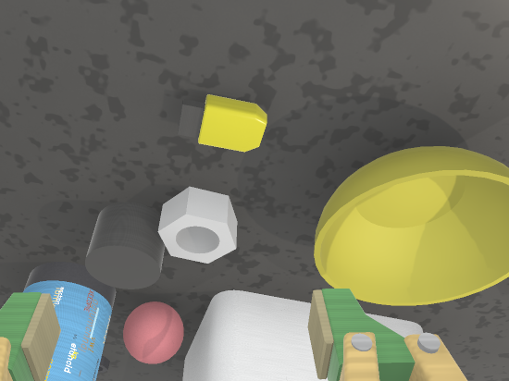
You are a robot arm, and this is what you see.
Along the approach direction, how far is the plug at 223,123 past the fingertips?
Answer:
10.9 cm
Left or right of the claw is the bowl at 428,227?
Answer:
Right
What's the distance from the claw tips to the bottle at 71,356?
Answer:
18.7 cm
how far do I still have to push forward to be even with the cylinder at 126,247
Answer:
10.6 cm
Tell me the sideways distance I'd have to cover to line up with the cylinder at 126,247.
Answer:
3.9 cm to the left
does the gripper need to shift left to line up with the plug at 223,123
Answer:
No
How far is the nut at 198,214 from my fingertips?
Answer:
12.6 cm
Distance of the bin at 266,377 from the gripper fingertips?
Answer:
19.3 cm
